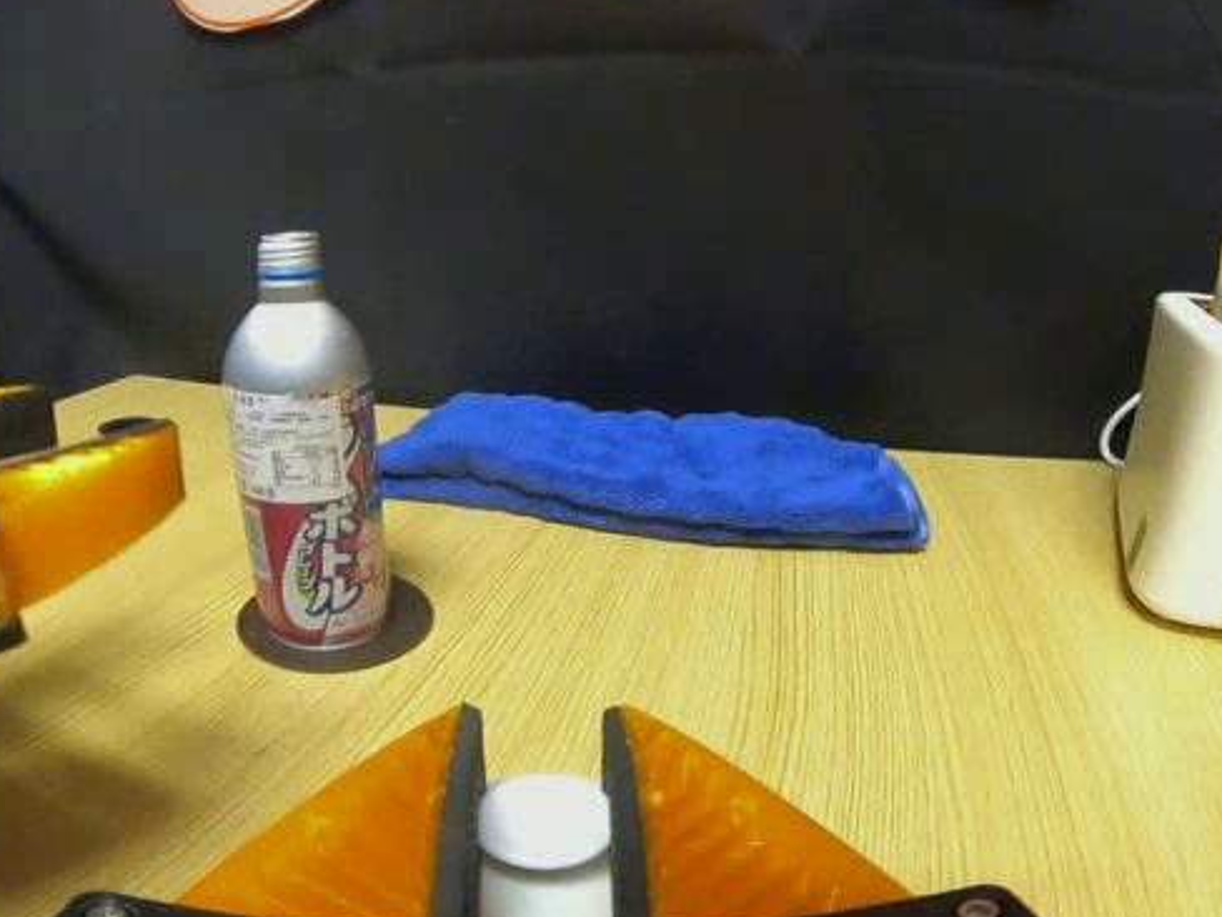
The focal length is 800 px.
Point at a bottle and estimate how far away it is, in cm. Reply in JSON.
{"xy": [304, 454], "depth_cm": 29.6}
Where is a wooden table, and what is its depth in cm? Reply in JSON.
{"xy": [1052, 752], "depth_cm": 22.9}
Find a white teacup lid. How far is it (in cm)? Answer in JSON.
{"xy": [544, 833], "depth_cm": 11.1}
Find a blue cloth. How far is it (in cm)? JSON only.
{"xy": [652, 472], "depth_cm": 48.3}
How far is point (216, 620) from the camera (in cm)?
36.0
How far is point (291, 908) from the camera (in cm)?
8.1
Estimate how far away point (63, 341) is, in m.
0.880
